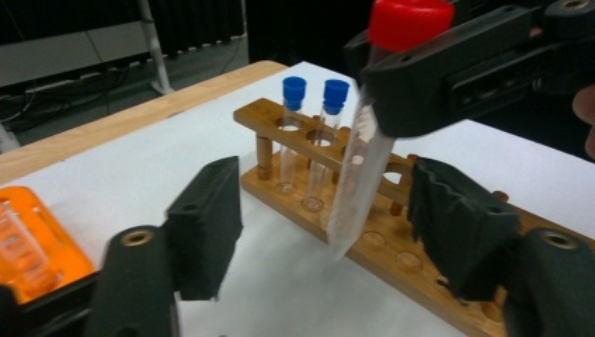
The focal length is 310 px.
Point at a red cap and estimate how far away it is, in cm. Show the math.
Location: (407, 21)
Edges: (369, 25), (449, 25)
Apparent size = 449 - 369 = 80 px
True size ≈ 2.1 cm
Distance from the camera = focal length · true size / apparent size = 310 · 2.1 / 80 = 8.1 cm
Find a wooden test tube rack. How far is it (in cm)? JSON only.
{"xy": [385, 252], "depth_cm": 23.2}
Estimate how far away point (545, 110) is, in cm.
69.3
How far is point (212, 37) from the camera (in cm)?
233.9
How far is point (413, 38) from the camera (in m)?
0.08
